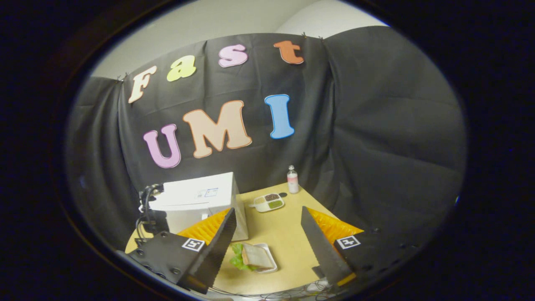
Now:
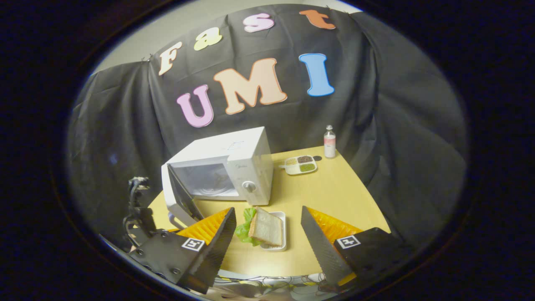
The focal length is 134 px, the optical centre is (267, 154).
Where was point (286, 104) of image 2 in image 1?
[251, 148]
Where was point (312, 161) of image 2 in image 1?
[278, 198]
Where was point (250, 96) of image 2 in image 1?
[218, 141]
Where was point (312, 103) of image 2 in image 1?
[274, 145]
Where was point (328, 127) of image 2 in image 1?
[290, 167]
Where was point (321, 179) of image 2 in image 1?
[289, 213]
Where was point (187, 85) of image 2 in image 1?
[155, 122]
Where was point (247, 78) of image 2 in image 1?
[215, 121]
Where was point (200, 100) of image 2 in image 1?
[168, 140]
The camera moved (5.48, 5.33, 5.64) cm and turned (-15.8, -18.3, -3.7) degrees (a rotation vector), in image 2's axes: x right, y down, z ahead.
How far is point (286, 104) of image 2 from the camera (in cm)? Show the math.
Match in image 1: (251, 148)
Lens distortion: too large to triangulate
Estimated depth ≈ 68.8 cm
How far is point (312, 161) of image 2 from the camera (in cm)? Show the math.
Match in image 1: (278, 198)
Lens distortion: too large to triangulate
Estimated depth ≈ 66.7 cm
